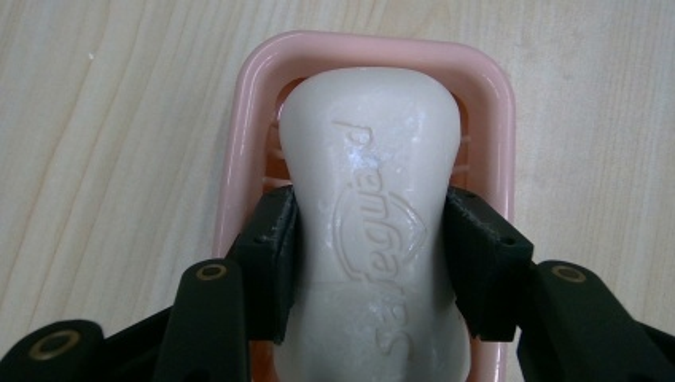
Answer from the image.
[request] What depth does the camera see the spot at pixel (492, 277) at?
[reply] around 2.7in
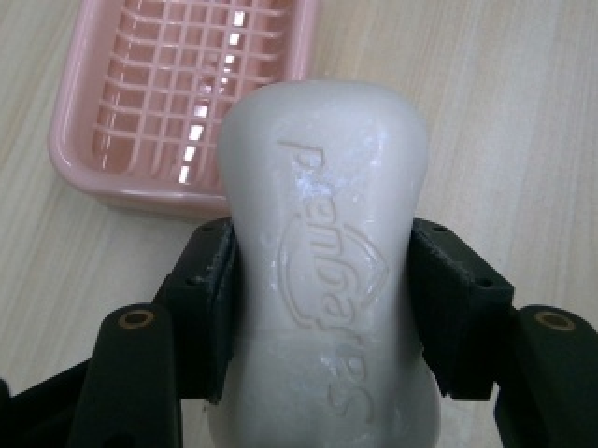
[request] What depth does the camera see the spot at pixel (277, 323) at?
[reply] around 2.8in
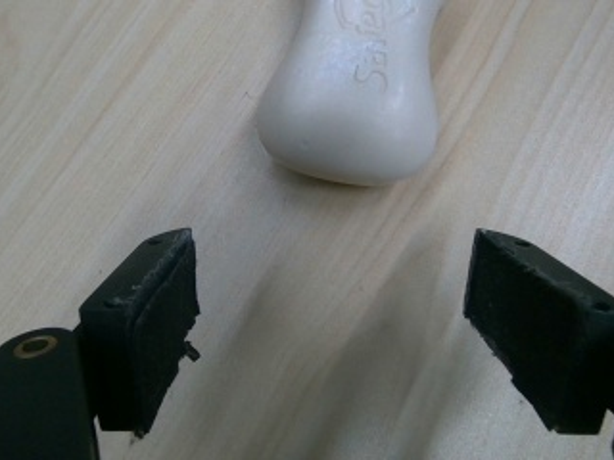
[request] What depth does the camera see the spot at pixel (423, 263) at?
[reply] around 5.1in
